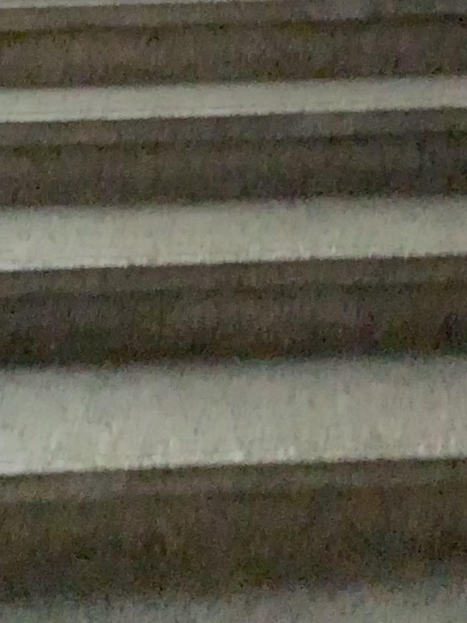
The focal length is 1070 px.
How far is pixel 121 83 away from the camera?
2034mm

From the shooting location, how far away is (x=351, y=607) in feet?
4.47

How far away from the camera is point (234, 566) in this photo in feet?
4.67

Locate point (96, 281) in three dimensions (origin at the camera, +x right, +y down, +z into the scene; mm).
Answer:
(-201, -43, 1572)

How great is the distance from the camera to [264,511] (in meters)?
1.40

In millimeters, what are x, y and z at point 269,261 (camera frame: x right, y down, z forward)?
(54, -75, 1610)

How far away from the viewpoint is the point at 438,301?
1619 millimetres

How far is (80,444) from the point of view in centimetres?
140

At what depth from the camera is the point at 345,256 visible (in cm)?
162

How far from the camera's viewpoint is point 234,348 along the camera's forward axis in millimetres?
1639

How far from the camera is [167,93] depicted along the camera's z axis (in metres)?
1.94

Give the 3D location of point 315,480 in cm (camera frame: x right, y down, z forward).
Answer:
(10, 21, 137)
